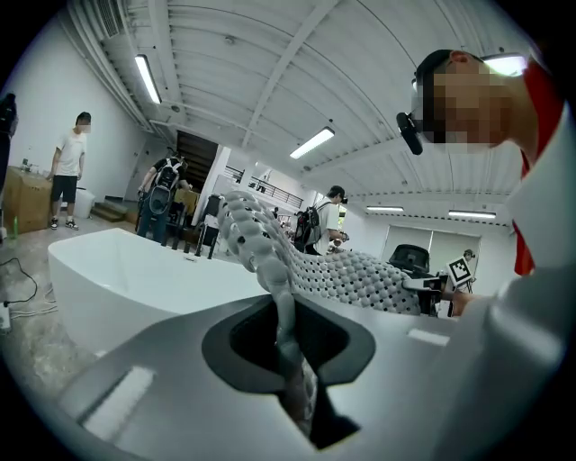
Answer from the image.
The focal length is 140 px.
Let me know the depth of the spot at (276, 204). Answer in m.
Roughly 4.30 meters

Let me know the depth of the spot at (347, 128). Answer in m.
Roughly 2.59 meters

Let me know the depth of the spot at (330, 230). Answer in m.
Roughly 1.47 meters

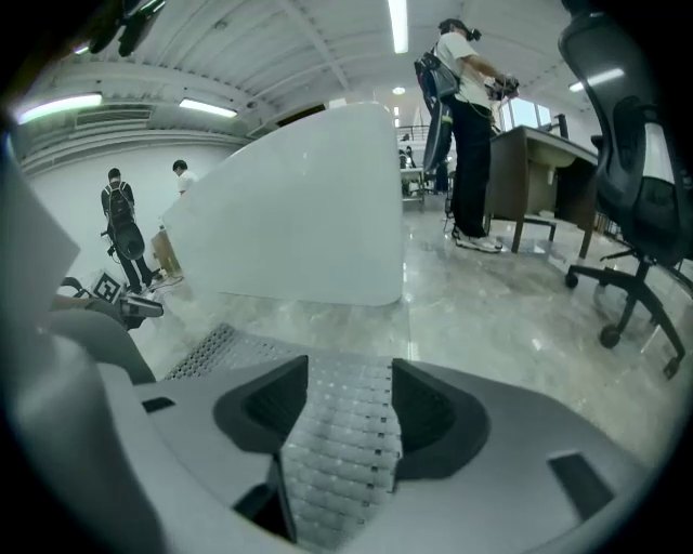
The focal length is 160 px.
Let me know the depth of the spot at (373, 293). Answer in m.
Roughly 0.51 meters

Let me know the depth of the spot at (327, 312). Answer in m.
Roughly 0.55 meters

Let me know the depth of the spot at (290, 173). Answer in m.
Roughly 0.40 meters

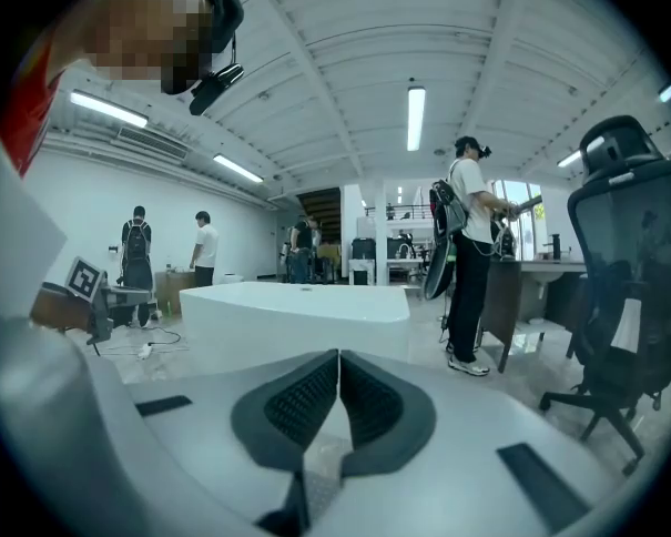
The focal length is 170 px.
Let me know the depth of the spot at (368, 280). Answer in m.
Roughly 3.19 meters

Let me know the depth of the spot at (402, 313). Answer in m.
Roughly 0.54 meters

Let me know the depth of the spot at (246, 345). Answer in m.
Roughly 0.69 meters

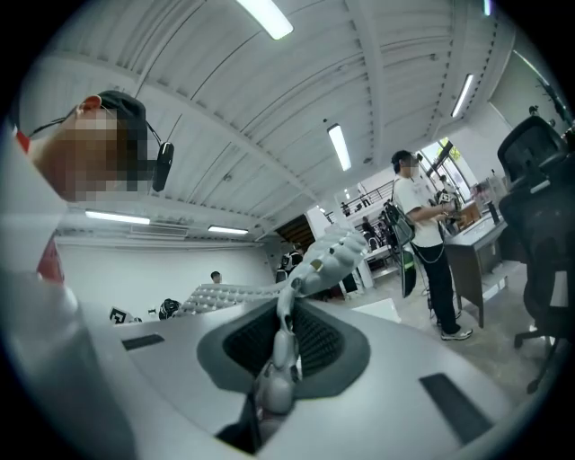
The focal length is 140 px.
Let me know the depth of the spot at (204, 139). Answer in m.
Roughly 2.01 meters

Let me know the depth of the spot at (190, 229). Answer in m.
Roughly 3.71 meters

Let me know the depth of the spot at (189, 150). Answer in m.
Roughly 2.02 meters

